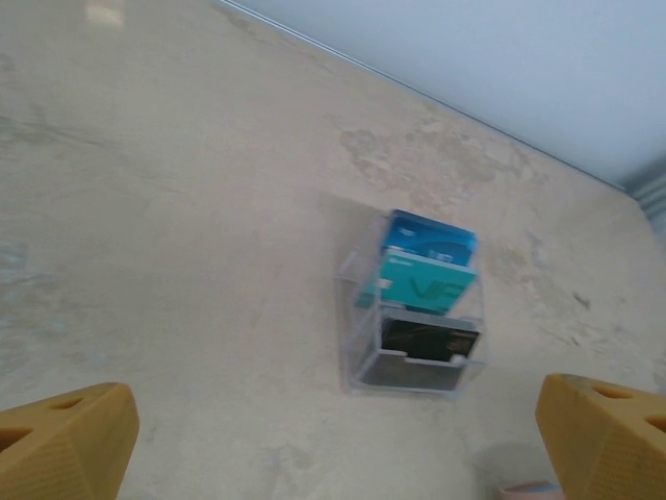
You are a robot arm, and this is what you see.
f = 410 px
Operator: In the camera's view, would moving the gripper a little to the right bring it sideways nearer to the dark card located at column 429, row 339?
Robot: yes
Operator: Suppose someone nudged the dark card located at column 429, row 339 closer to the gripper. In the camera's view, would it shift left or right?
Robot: left
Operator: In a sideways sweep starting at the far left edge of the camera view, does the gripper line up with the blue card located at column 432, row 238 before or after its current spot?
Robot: after
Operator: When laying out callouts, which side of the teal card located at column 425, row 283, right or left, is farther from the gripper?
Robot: right
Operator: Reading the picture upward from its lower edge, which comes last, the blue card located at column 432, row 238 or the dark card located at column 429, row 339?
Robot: the blue card
